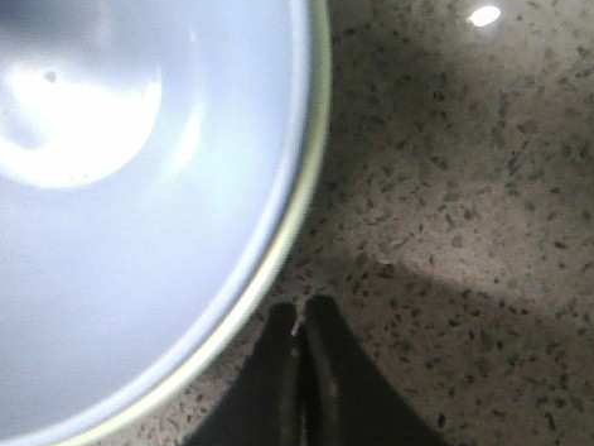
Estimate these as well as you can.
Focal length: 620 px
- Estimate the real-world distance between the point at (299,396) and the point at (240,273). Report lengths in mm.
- It's about 20 millimeters.
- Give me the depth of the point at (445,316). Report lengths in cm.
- 14.4 centimeters or so.
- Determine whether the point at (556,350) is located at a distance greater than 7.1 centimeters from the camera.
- Yes
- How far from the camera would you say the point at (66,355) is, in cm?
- Somewhere near 12.8 centimeters.
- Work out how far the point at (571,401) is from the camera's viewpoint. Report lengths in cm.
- Roughly 13.8 centimeters.
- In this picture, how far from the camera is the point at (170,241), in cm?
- It's 14.3 centimeters away.
